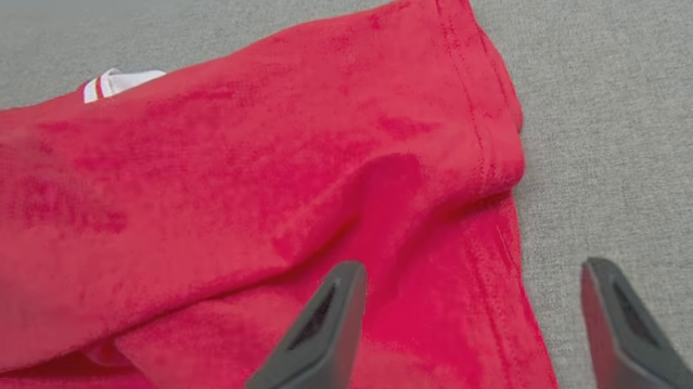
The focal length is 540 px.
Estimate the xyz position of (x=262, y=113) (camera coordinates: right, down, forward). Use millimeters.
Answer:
(-34, -35, 245)

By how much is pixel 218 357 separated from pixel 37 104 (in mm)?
225

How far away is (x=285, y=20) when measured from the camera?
0.34m

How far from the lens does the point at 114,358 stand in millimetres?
215

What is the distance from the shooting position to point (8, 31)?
17.85 inches

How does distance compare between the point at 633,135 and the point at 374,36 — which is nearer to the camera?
the point at 633,135

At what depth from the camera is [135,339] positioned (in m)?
0.20

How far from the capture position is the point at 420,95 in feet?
0.79

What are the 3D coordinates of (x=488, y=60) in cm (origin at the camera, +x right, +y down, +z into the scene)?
(6.7, -6.4, 24.6)

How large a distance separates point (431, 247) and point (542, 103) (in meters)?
0.09

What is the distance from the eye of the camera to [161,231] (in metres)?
0.22

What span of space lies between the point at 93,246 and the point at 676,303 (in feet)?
0.68

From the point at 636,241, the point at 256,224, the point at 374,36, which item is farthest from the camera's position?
the point at 374,36

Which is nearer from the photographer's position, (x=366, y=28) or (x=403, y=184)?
(x=403, y=184)

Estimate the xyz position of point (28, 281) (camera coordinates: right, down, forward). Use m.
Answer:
(-0.104, 0.029, 0.205)

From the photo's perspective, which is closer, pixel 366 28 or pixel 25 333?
pixel 25 333

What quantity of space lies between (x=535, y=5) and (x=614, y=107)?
8.8cm

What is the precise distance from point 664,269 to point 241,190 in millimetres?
165

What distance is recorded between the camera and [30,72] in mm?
391

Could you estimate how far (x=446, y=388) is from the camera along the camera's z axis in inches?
7.06

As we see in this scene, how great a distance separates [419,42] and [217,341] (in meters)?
0.16

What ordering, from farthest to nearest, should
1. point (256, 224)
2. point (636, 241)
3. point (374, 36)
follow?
point (374, 36)
point (256, 224)
point (636, 241)

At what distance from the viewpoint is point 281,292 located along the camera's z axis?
205 millimetres
